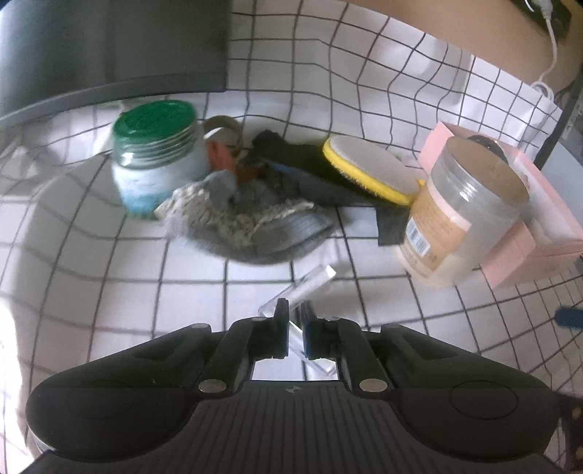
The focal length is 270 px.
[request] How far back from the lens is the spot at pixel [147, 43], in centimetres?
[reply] approx. 14 centimeters
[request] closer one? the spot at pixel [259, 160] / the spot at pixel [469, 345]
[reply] the spot at pixel [469, 345]
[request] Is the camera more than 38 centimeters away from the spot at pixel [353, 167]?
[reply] nope
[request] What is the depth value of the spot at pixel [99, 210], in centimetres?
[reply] approx. 20 centimeters
